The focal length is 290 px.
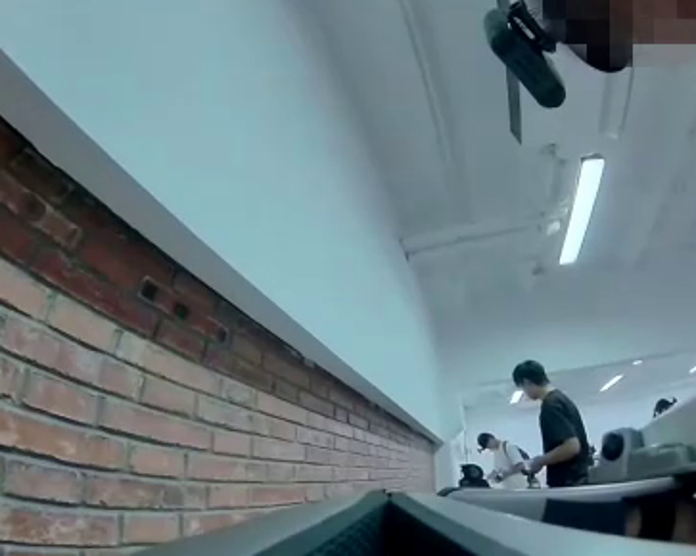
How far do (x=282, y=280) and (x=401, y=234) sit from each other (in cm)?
199.6

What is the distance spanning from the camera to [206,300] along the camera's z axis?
2.063 feet

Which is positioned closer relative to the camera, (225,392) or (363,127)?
(225,392)

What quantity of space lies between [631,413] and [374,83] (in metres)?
5.117

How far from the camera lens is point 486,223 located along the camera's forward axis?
2.265 m

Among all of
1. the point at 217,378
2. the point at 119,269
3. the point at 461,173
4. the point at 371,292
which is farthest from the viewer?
the point at 461,173

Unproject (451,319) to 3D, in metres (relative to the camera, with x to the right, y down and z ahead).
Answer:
(1.310, 0.492, 3.511)

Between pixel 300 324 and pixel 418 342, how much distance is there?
1.709 meters

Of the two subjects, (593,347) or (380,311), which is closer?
(380,311)

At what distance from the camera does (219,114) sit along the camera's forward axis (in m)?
0.594

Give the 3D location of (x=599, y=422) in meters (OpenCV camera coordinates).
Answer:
(3.644, 1.908, 2.915)

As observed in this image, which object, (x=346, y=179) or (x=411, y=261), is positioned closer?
(x=346, y=179)

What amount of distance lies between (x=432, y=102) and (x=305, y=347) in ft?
5.928

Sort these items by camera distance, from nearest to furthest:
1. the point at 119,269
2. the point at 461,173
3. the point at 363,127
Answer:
the point at 119,269
the point at 363,127
the point at 461,173

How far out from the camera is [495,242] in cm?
233.8

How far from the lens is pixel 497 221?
223.4 cm

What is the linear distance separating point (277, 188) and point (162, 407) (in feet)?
1.856

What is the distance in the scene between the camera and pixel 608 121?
1.404 metres

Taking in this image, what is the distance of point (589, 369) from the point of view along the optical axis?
8.574 feet

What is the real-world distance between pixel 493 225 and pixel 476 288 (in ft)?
4.058

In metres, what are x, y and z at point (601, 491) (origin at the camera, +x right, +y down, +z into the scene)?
(0.093, 0.073, 0.063)

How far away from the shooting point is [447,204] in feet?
8.237

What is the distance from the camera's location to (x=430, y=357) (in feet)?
8.891
